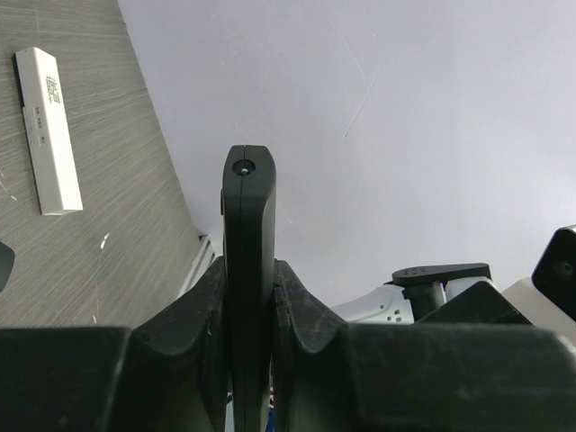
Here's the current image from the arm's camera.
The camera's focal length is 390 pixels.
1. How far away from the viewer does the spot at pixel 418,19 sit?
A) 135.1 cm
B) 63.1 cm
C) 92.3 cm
B) 63.1 cm
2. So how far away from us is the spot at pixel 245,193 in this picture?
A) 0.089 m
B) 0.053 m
A) 0.089 m
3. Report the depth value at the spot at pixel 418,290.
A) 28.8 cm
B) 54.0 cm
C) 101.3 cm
B) 54.0 cm
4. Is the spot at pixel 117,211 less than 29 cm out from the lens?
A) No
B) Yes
A) No
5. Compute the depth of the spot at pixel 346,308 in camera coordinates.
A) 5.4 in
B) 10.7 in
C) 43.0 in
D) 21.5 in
D) 21.5 in
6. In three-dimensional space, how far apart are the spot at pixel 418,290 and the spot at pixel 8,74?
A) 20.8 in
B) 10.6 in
A) 20.8 in
